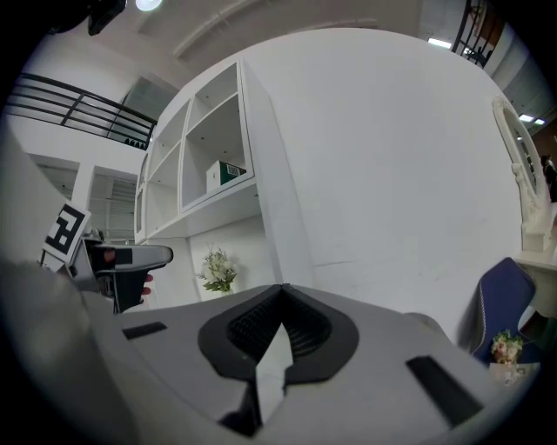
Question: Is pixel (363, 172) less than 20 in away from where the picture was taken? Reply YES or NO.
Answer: YES

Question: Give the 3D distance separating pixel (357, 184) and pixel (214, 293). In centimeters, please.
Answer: 81.5 cm

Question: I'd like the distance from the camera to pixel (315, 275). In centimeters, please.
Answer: 42.1 cm

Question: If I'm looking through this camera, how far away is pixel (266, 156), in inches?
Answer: 11.0 in

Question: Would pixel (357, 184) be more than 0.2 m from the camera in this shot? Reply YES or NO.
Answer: YES

